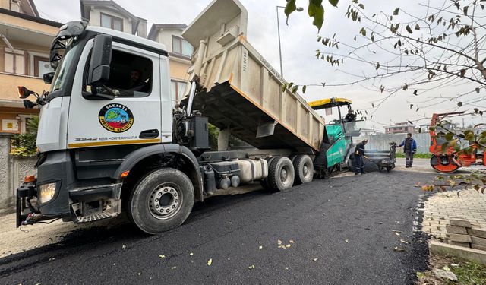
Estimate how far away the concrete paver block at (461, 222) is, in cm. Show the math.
Edges: (449, 221), (471, 224)
Actual size ~ 24.1 cm
Size in the image = sqrt((471 - 449)**2 + (224 - 221)**2) = 22 px
Focal length ~ 220 px
Depth = focal length * actual size / size in the image = 220 * 24.1 / 22 = 241.0 cm
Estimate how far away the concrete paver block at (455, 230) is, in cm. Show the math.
Edges: (446, 228), (467, 230)
Actual size ~ 22.9 cm
Size in the image = sqrt((467 - 446)**2 + (230 - 228)**2) = 21 px
Depth = focal length * actual size / size in the image = 220 * 22.9 / 21 = 239.9 cm
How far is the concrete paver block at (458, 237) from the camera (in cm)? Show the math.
Edges: (448, 237), (471, 239)
Actual size ~ 24.9 cm
Size in the image = sqrt((471 - 448)**2 + (239 - 237)**2) = 23 px
Depth = focal length * actual size / size in the image = 220 * 24.9 / 23 = 238.2 cm
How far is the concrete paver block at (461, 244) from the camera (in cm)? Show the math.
Edges: (448, 242), (471, 244)
Actual size ~ 24.6 cm
Size in the image = sqrt((471 - 448)**2 + (244 - 242)**2) = 23 px
Depth = focal length * actual size / size in the image = 220 * 24.6 / 23 = 235.3 cm
